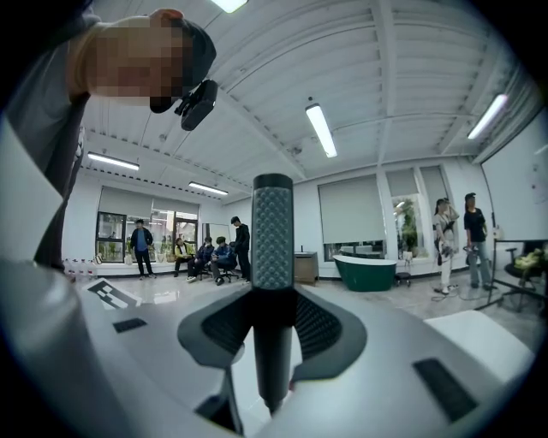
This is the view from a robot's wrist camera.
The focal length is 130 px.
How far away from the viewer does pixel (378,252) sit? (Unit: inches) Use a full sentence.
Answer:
Looking through the camera, pixel (378,252) is about 98.5 inches away.
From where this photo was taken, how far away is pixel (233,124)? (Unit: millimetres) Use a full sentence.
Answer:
The estimated depth of pixel (233,124) from the camera is 1667 millimetres.
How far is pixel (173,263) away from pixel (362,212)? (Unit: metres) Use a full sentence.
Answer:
Pixel (173,263) and pixel (362,212) are 5.610 metres apart.
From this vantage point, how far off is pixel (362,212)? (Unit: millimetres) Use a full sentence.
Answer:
Seen from the camera, pixel (362,212) lies at a depth of 2744 millimetres.
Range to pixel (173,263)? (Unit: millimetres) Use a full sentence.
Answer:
The camera sees pixel (173,263) at a depth of 3390 millimetres.
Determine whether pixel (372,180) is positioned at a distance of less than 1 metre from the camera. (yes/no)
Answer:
No.
